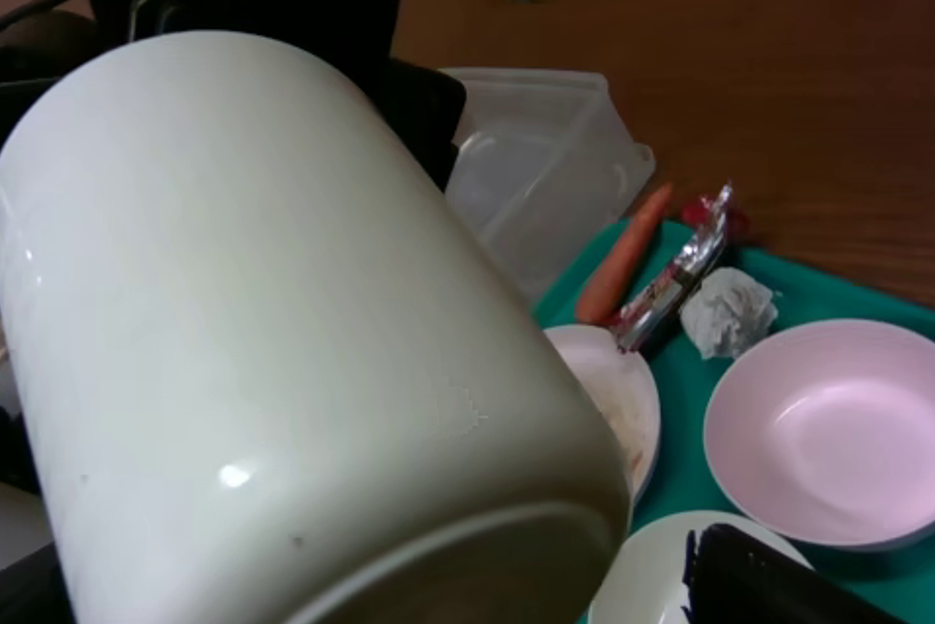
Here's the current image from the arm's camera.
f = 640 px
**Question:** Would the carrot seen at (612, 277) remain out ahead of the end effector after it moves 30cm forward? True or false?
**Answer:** true

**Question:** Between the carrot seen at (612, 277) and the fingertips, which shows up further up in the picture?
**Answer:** the carrot seen at (612, 277)

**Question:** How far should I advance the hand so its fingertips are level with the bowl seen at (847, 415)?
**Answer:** approx. 22.2cm

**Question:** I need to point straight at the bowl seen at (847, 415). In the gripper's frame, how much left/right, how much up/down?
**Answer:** right by 23.9cm, down by 11.8cm

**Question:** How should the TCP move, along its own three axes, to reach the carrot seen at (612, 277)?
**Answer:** right by 15.6cm, down by 10.2cm, forward by 39.3cm

